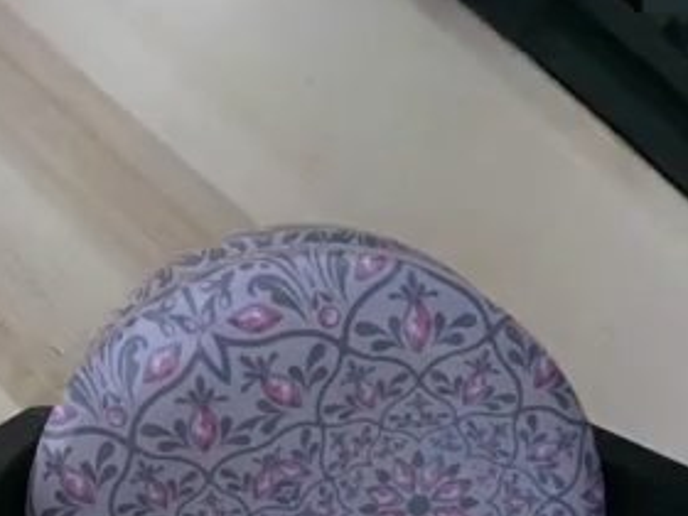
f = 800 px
Q: i need the depth for the squat round pink patterned holder seen at (315, 485)
1. 0.080m
2. 0.017m
3. 0.172m
4. 0.037m
A: 1.
Q: In this photo, does the surface at (418, 148) lie less than 0.1m from the point the shot was taken from?
1. Yes
2. No
A: 2.
Q: Please report how much more distance separates the camera from the surface at (583, 111) than from the surface at (463, 441).
1. 0.103m
2. 0.054m
A: 1.
Q: camera to the surface at (3, 379) distance pls
1. 0.096m
2. 0.197m
3. 0.138m
4. 0.282m
A: 2.
